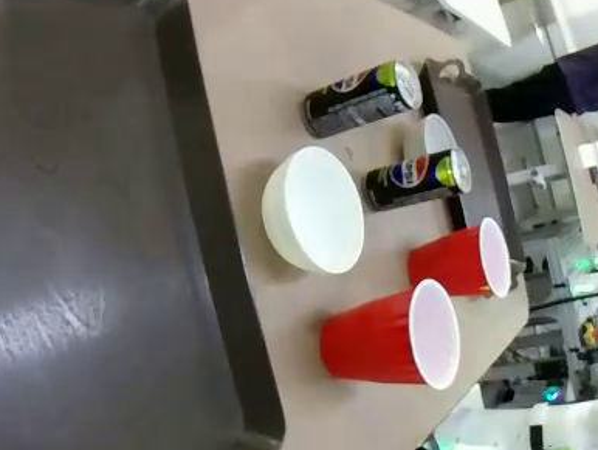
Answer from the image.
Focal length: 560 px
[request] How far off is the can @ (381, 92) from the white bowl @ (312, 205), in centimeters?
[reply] Approximately 13.1 cm.
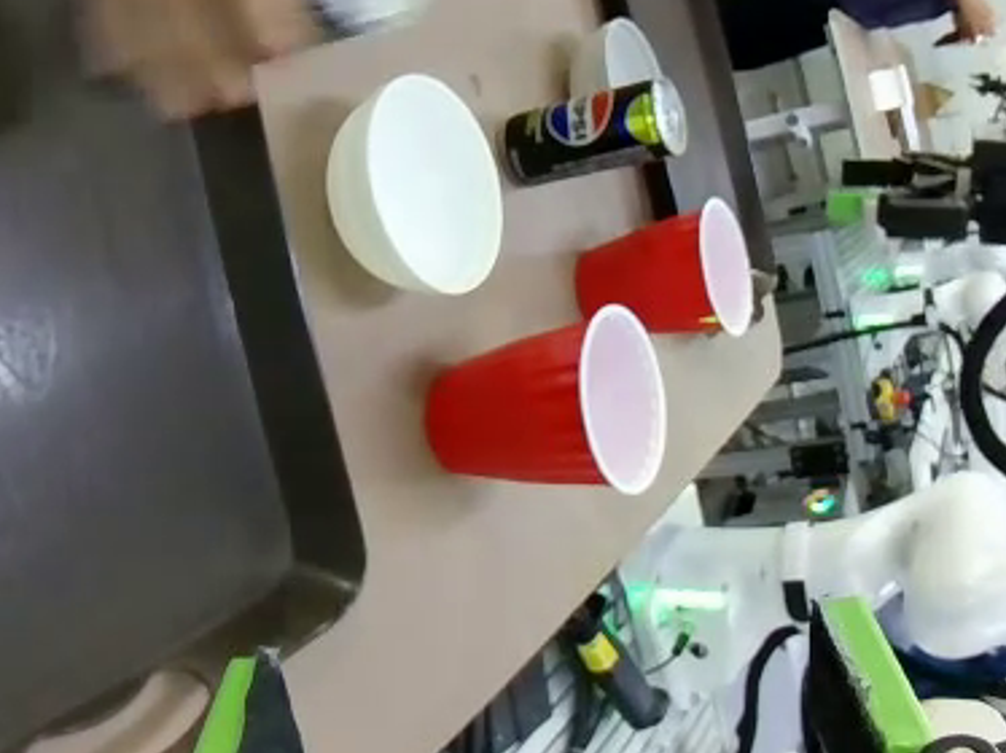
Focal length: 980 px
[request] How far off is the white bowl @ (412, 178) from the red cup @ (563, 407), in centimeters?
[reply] Approximately 13.2 cm.
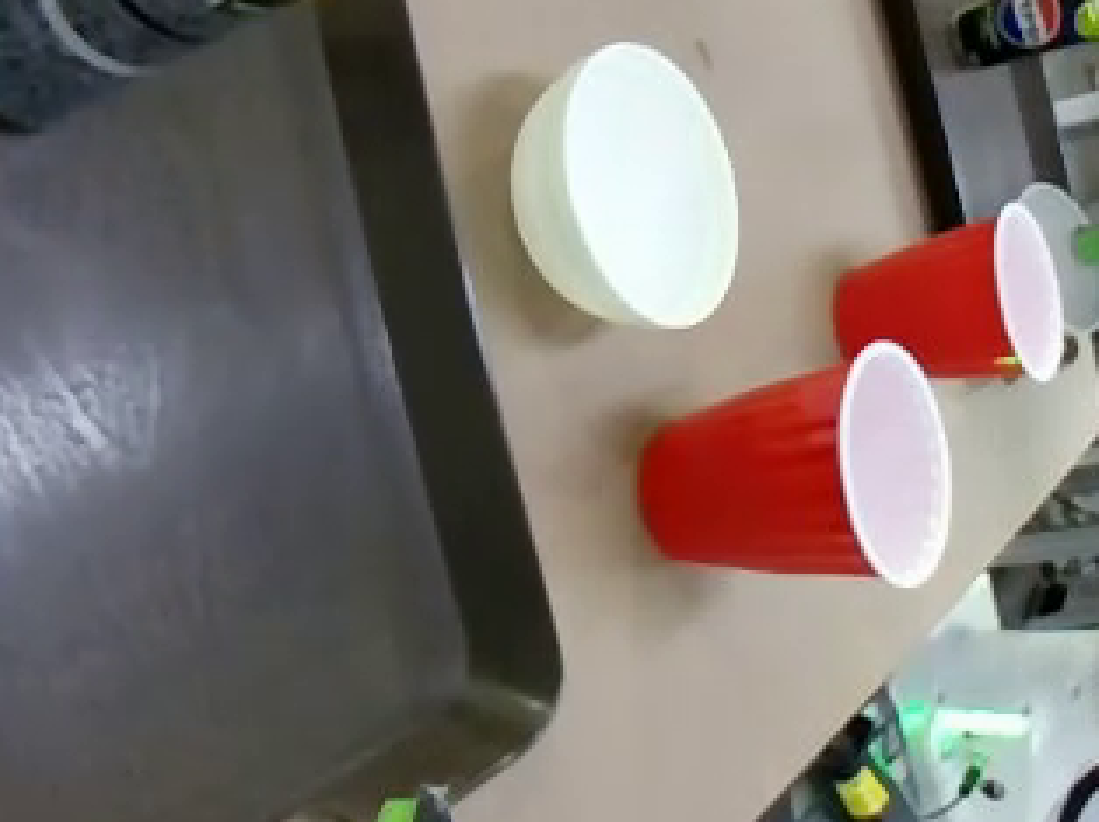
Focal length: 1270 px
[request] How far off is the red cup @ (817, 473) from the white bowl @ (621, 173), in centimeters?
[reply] Approximately 13.3 cm.
